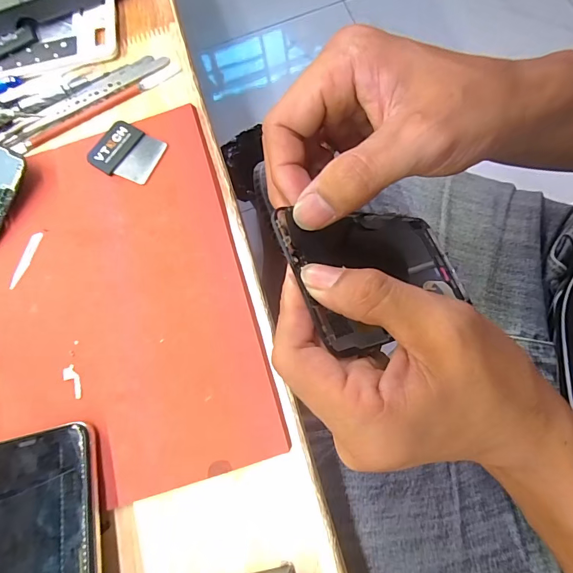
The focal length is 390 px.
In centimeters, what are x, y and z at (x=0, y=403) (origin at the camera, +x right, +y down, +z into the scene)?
(-17.2, 7.1, 23.3)

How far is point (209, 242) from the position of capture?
25.3 centimetres

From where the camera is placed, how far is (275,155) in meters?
0.179

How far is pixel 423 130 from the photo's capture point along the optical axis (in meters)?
0.150

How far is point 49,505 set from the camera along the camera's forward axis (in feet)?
0.668

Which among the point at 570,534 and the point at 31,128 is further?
the point at 31,128

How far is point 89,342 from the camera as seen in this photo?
9.48 inches

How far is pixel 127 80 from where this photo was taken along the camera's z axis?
29.8 cm

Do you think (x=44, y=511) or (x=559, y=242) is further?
(x=559, y=242)

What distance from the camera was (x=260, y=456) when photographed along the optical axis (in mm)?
214

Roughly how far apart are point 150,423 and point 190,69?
0.855 feet

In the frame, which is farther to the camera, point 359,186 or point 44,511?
point 44,511

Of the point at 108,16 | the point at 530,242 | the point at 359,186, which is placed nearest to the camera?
the point at 359,186

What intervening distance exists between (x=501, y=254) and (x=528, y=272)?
0.033 metres

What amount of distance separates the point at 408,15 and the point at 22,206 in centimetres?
133.2

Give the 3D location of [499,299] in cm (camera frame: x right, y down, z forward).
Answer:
(20.2, 1.2, 36.7)

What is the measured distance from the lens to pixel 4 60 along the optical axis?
0.311m

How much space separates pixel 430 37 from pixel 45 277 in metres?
1.366

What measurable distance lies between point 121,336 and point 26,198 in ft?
0.409

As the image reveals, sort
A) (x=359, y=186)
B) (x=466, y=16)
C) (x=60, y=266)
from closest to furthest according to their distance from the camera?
(x=359, y=186)
(x=60, y=266)
(x=466, y=16)

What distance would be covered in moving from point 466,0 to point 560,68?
1.298m

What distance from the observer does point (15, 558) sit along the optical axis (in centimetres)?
19.6

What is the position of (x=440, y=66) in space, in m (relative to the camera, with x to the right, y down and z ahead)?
(0.064, -0.091, 0.160)
